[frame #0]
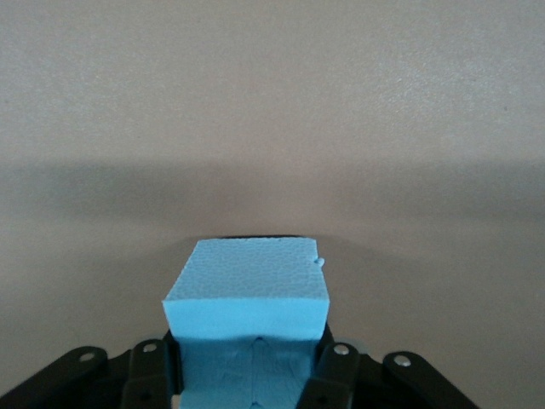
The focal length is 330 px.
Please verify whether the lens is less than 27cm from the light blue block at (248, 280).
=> yes
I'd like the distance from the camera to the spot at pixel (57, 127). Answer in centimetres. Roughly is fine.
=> 16
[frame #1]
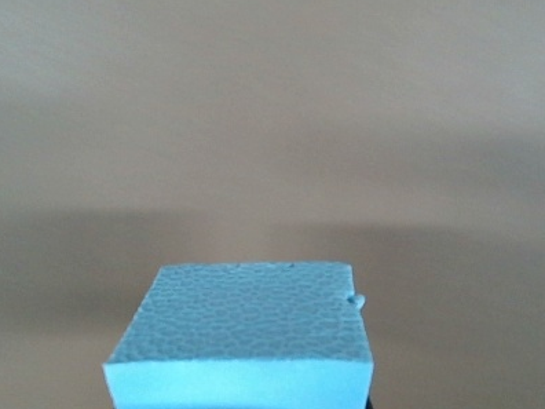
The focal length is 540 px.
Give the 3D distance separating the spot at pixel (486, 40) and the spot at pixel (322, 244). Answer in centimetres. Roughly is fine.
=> 14
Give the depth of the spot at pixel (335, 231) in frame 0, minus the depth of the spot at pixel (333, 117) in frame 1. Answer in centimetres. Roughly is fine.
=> -11
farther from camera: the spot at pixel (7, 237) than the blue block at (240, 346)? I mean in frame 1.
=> yes
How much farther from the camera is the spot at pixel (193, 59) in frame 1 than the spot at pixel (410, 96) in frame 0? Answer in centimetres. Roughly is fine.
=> 12
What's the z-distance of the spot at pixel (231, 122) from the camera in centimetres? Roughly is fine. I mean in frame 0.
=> 16
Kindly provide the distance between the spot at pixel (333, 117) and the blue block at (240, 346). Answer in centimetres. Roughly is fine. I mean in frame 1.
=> 18
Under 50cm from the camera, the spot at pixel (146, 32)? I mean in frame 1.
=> yes
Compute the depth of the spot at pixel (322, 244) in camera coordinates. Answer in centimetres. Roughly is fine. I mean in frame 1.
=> 29
